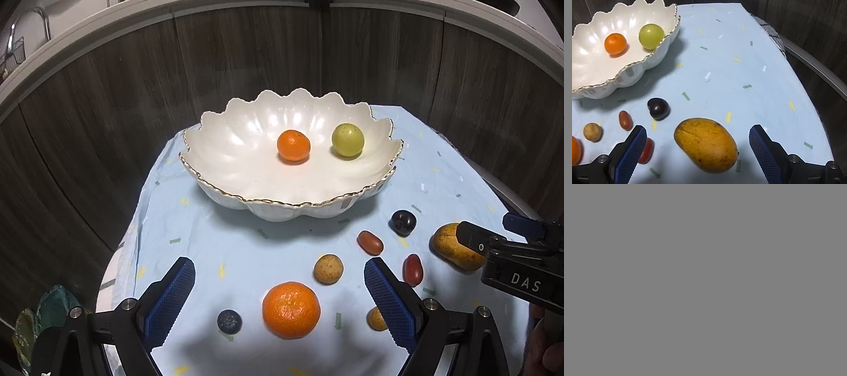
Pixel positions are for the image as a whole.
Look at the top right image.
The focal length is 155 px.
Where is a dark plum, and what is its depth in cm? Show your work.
Position in the image: (658, 108)
Edge pixels: (655, 97), (663, 119)
Span in pixels = sqrt((663 - 655)^2 + (119 - 97)^2) = 23 px
True span: about 2.9 cm
Depth = focal length * true span / span in pixels = 155 * 2.9 / 23 = 19.5 cm
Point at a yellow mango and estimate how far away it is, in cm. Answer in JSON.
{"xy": [706, 145], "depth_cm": 13.9}
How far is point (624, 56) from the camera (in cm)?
27.7
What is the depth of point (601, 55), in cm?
28.8
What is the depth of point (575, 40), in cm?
27.3
